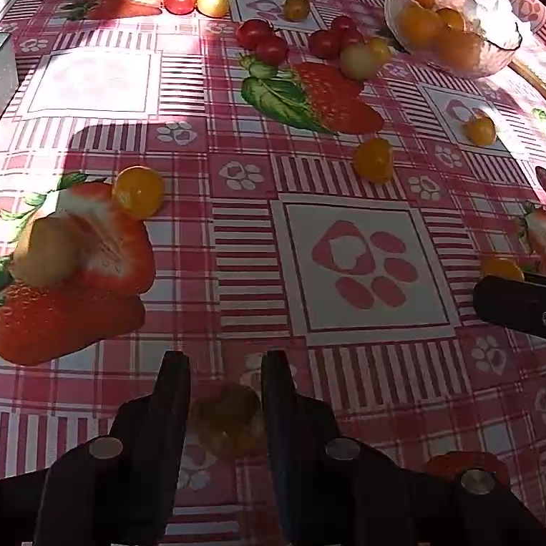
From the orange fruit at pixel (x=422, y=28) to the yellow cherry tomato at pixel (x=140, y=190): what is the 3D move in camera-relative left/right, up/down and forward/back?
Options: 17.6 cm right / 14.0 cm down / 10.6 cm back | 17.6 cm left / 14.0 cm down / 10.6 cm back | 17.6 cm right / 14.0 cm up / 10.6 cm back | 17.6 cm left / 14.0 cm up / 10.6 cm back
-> 17.6 cm left / 14.0 cm down / 10.6 cm back
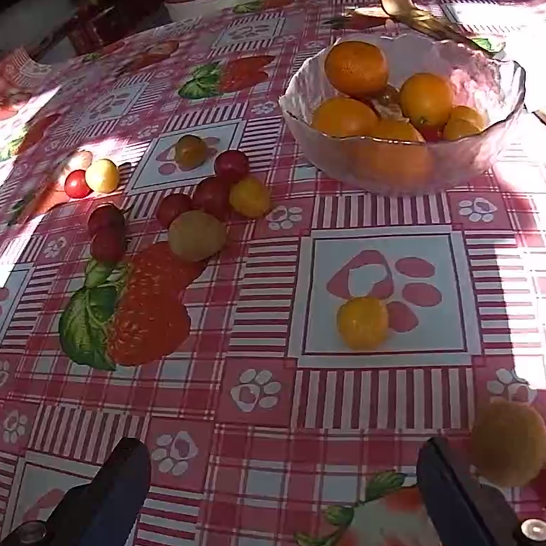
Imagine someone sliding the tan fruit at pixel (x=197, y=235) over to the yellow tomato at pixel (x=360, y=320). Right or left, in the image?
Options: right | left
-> right
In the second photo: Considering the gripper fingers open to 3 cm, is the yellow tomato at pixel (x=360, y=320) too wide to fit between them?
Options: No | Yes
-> No
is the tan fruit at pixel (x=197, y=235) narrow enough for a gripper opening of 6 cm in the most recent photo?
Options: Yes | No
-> Yes
